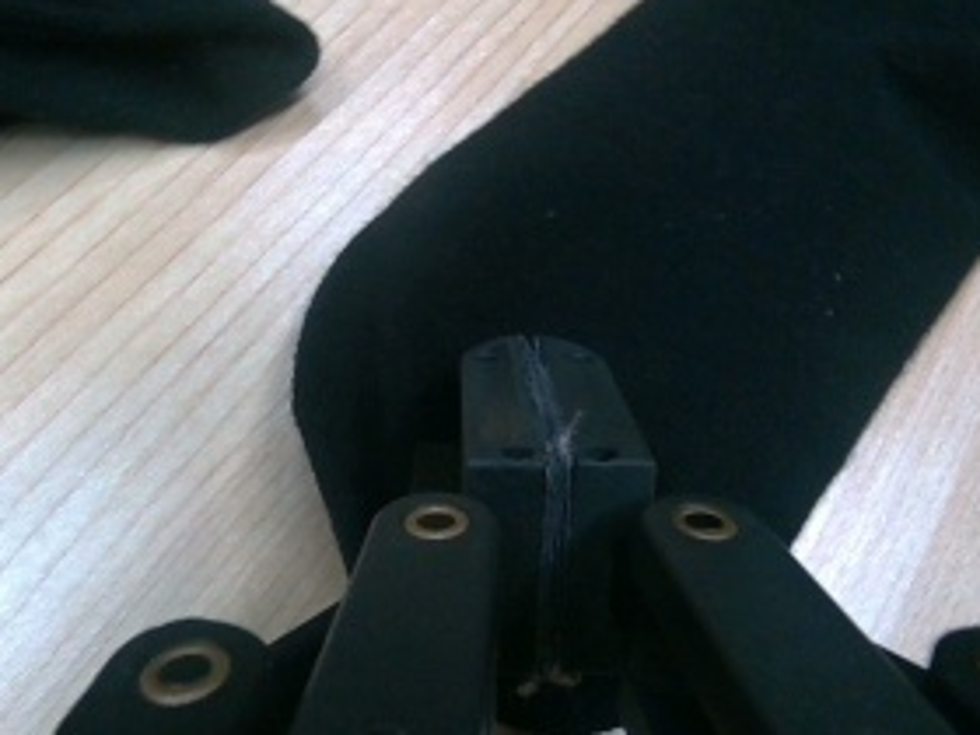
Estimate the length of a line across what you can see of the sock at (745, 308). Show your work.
Actual span ≈ 8.3 cm
Endpoints: (557, 74), (853, 443)
Span in the image = √((853 − 557)² + (443 − 74)²) = 473 px
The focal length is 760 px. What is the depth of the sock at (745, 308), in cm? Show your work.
Depth = focal length × actual span / span in the image = 760 × 8.3 / 473 = 13.3 cm
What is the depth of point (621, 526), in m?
0.077
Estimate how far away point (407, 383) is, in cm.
9.8
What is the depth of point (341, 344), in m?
0.099
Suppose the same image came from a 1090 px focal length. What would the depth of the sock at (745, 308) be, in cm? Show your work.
Depth = focal length × actual span / span in the image = 1090 × 8.3 / 473 = 19.1 cm
